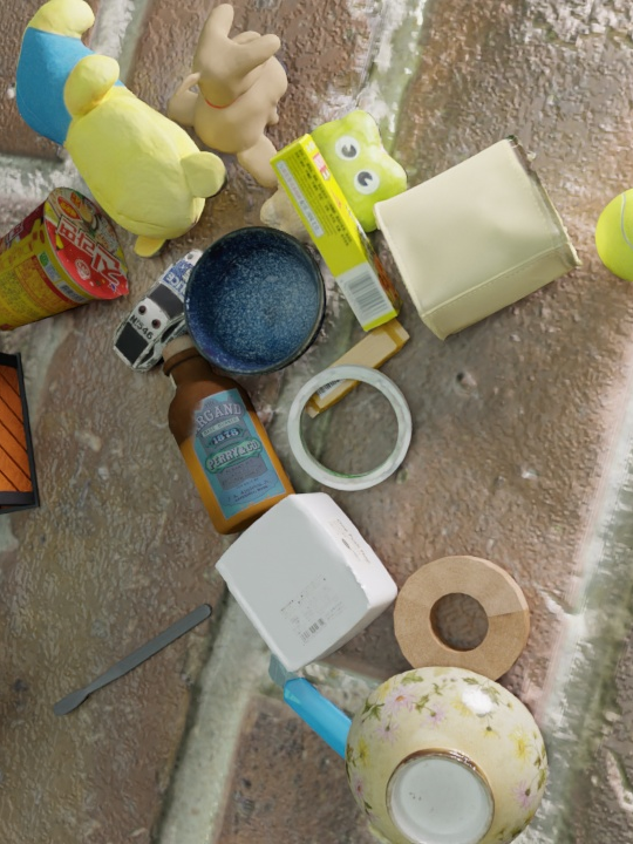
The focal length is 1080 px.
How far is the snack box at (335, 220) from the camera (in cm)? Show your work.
Opposite edges: (288, 147), (386, 324)
True size parallel to the image plane ≈ 15.1 cm
Size in pixels = √((386 − 288)² + (324 − 147)²) = 202 px
Distance from the camera = focal length × true size ÷ size in pixels = 1080 × 15.1 ÷ 202 = 80.7 cm
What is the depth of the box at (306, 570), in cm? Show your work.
Opposite edges: (261, 516), (351, 639)
True size parallel to the image plane ≈ 11.7 cm
Size in pixels = √((351 − 261)² + (639 − 516)²) = 152 px
Distance from the camera = focal length × true size ÷ size in pixels = 1080 × 11.7 ÷ 152 = 83.1 cm
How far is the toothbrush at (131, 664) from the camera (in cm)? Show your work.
Opposite edges: (54, 713), (211, 606)
True size parallel to the image plane ≈ 15.8 cm
Size in pixels = √((211 − 54)² + (713 − 606)²) = 190 px
Distance from the camera = focal length × true size ÷ size in pixels = 1080 × 15.8 ÷ 190 = 89.8 cm
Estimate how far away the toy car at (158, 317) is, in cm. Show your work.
Opposite edges: (202, 253), (117, 354)
True size parallel to the image plane ≈ 10.9 cm
Size in pixels = √((202 − 117)² + (354 − 253)²) = 132 px
Distance from the camera = focal length × true size ÷ size in pixels = 1080 × 10.9 ÷ 132 = 89.2 cm
